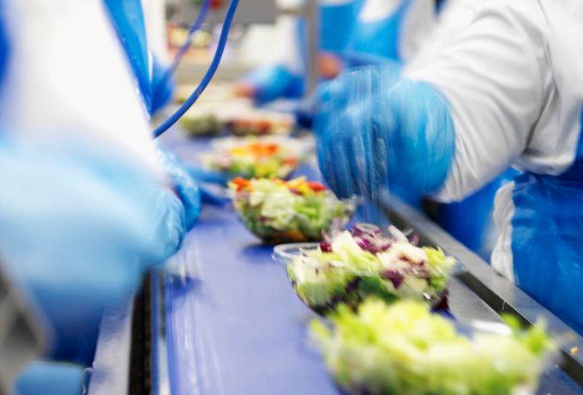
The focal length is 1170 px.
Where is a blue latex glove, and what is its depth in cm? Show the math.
Location: (386, 136)
Opposite edges: (317, 145), (453, 130)
Apparent span = sqrt((453 - 317)^2 + (145 - 130)^2) = 137 px
True span ≈ 14.1 cm
Depth = focal length * true span / apparent span = 1170 * 14.1 / 137 = 120.4 cm
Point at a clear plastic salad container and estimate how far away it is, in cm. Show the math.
Location: (366, 269)
Opposite edges: (273, 257), (459, 269)
Apparent span = sqrt((459 - 273)^2 + (269 - 257)^2) = 186 px
True span ≈ 16.9 cm
Depth = focal length * true span / apparent span = 1170 * 16.9 / 186 = 106.3 cm
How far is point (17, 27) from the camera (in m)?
0.848
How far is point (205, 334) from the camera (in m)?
1.110
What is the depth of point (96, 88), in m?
0.851
